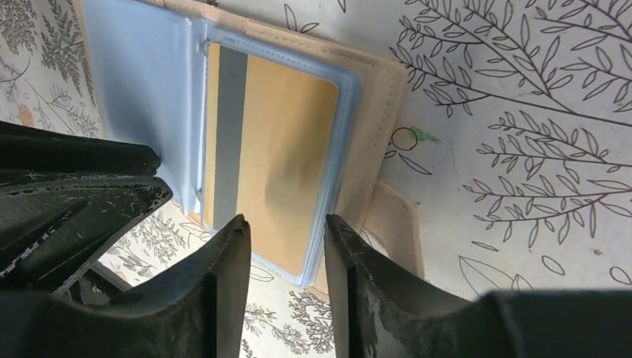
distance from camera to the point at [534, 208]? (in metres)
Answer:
0.120 m.
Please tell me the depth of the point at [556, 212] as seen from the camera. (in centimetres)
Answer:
11.8 cm.
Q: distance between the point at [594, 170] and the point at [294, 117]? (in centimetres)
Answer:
8.8 cm.
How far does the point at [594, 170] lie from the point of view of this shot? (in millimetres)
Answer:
109 mm.
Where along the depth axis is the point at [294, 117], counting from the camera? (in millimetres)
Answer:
141 mm.
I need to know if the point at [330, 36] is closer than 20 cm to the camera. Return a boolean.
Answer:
True
